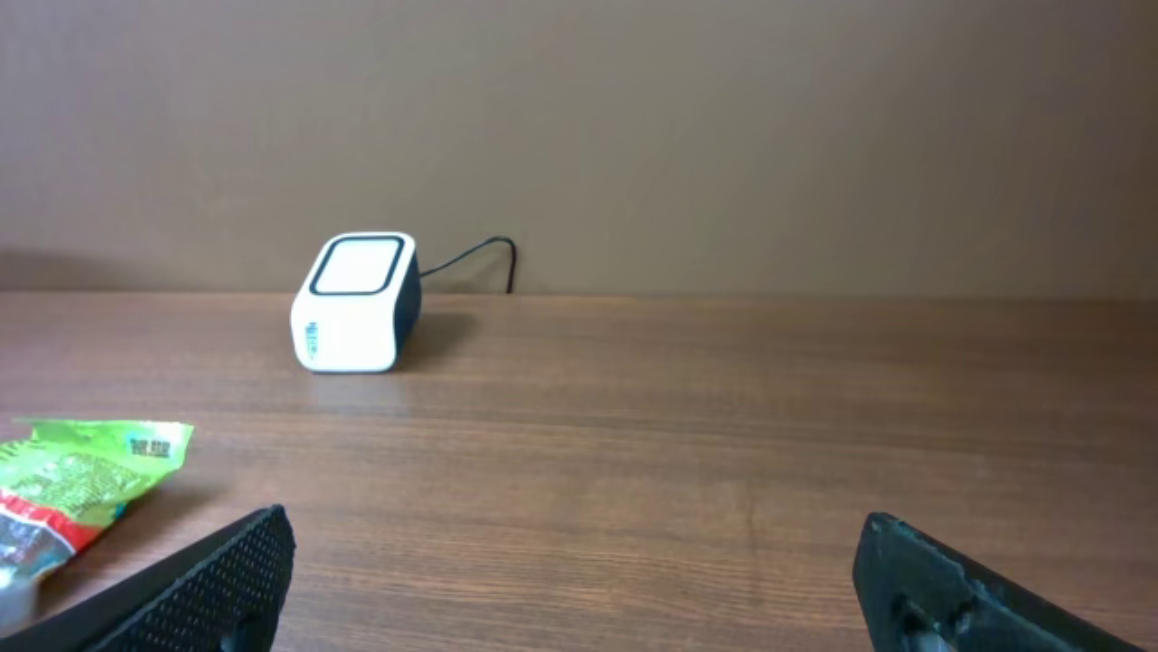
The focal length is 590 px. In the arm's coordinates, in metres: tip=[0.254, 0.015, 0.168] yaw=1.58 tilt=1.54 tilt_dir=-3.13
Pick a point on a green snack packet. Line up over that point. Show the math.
Green snack packet: at (85, 464)
Spot straight below the gripper: below the picture
Error right in the picture ≈ -0.293 m
Error up in the picture ≈ 0.199 m
Picture right, in the arm's axes = (cos(yaw), sin(yaw)) = (cos(1.58), sin(1.58)) = (-0.009, 1.000)
Picture up, in the arm's axes = (-sin(yaw), cos(yaw)) = (-1.000, -0.009)
Move = error right * picture right + error up * picture up = -0.293 * (-0.009, 1.000) + 0.199 * (-1.000, -0.009) = (-0.196, -0.295) m
Goal = tip + move = (0.254, 0.015) + (-0.196, -0.295) = (0.058, -0.280) m
Distance to move = sqrt((-0.196)^2 + (-0.295)^2) = 0.354 m
Lined up already (within 0.02 m)? 0.354 >= 0.02, so no
